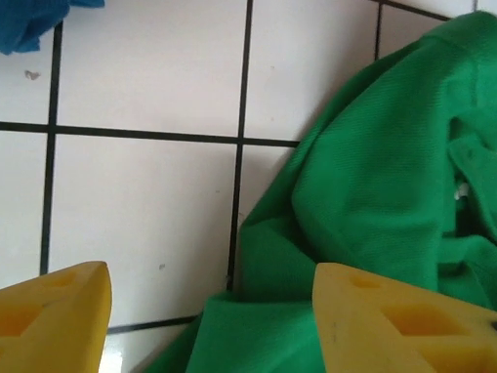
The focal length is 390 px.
### If the ribbed green cloth seen at (415, 133) were pushed to the right in the image, would it end up nearer the photo's centre?
no

### Someone directly in front of the camera, looking back at it, wants to face the ribbed green cloth seen at (415, 133). Should they turn left or right?
left

